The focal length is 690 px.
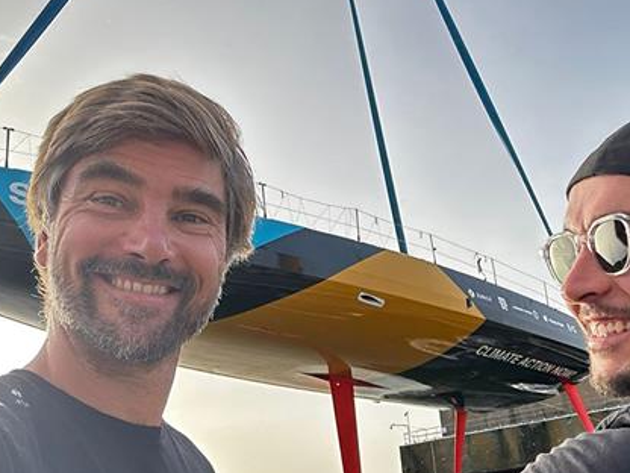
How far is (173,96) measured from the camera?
1768mm

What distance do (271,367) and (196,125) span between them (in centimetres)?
704

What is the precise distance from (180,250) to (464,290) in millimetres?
6817

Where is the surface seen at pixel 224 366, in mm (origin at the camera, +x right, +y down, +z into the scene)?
(-1144, 1645, 8666)

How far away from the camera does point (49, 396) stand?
54.1 inches

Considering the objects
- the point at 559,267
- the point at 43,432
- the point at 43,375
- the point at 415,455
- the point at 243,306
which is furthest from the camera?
the point at 415,455

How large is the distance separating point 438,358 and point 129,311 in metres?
7.38

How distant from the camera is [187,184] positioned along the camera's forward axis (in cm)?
171

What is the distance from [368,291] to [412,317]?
682 millimetres

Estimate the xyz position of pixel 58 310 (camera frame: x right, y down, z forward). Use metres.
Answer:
(-0.57, 0.17, 1.54)

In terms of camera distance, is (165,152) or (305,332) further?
(305,332)

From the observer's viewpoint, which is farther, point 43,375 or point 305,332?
point 305,332

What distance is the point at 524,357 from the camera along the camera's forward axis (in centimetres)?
918

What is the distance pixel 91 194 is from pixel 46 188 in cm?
19

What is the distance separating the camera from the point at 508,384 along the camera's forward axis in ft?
32.2

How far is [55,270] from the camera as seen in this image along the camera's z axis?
158cm

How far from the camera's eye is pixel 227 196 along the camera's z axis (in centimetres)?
185

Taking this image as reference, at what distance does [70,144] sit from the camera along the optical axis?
5.64 feet

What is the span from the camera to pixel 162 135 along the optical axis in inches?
67.8

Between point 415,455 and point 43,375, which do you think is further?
point 415,455

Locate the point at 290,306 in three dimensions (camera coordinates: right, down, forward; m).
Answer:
(-0.26, 0.72, 7.03)

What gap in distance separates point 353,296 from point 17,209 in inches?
128

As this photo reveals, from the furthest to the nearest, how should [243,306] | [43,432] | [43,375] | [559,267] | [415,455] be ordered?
1. [415,455]
2. [243,306]
3. [559,267]
4. [43,375]
5. [43,432]
